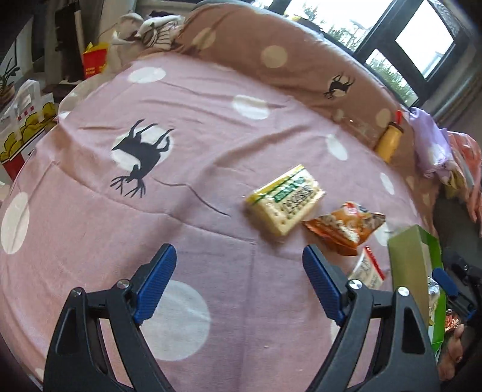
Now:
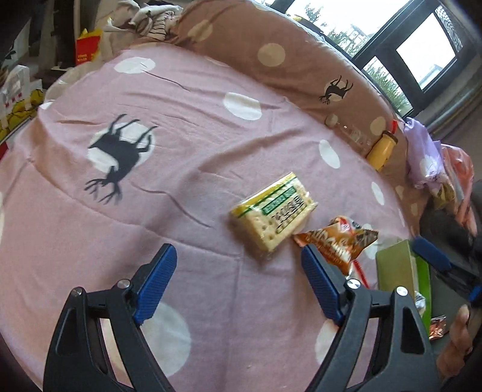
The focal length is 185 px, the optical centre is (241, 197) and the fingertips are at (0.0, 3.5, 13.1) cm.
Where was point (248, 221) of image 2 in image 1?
[262, 208]
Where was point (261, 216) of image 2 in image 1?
[273, 203]
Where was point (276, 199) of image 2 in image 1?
[286, 188]
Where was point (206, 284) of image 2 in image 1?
[224, 265]
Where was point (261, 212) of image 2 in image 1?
[273, 200]
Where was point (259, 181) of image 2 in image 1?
[270, 174]
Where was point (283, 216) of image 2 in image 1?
[293, 203]
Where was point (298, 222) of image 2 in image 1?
[308, 209]
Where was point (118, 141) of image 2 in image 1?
[139, 143]
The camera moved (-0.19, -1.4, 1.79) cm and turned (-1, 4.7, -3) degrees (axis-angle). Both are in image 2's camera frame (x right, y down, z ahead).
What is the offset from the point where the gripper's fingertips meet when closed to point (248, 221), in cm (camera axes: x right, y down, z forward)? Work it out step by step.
Same point in image 1: (262, 208)
Lens distortion: small
Corrected for the turn = (262, 208) rotated by (1, -4.7, 3) degrees = (246, 205)
Shift in y = 205 - 221 = -16 px
Pixels from centre = 205 - 197 = 8 px
Depth = (focal length * move down - pixels from centre * move ahead) / shift = (185 * (-1.4) - 8 * 1.79) / (-16) = (-259 - 14.32) / (-16) = -273.32 / (-16) = 17.1 cm
Right of the camera = (x - centre x) * depth / focal length = (248 - 241) * 17.1 / 185 = 0.6 cm
Down from the camera = (y - centre y) * depth / focal length = (221 - 197) * 17.1 / 185 = 2.2 cm
From the fingertips = (right, down, depth) - fingertips = (0.6, 2.2, 17.1) - (0.0, 3.5, 13.1) = (0.6, -1.3, 4.0) cm
Is that point where the fingertips would close? no
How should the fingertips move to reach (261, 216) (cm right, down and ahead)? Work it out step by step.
Same point in image 1: (273, 203)
Lens distortion: small
Corrected for the turn = (273, 203) rotated by (1, -4.7, 3) degrees = (257, 201)
Shift in y = 201 - 216 = -15 px
Pixels from centre = 201 - 197 = 4 px
Depth = (focal length * move down - pixels from centre * move ahead) / shift = (185 * (-1.4) - 4 * 1.79) / (-15) = (-259 - 7.16) / (-15) = -266.16 / (-15) = 17.7 cm
Right of the camera = (x - centre x) * depth / focal length = (261 - 241) * 17.7 / 185 = 1.9 cm
Down from the camera = (y - centre y) * depth / focal length = (216 - 197) * 17.7 / 185 = 1.8 cm
From the fingertips = (right, down, depth) - fingertips = (1.9, 1.8, 17.7) - (0.0, 3.5, 13.1) = (1.9, -1.7, 4.6) cm
Is that point where the fingertips would close? no
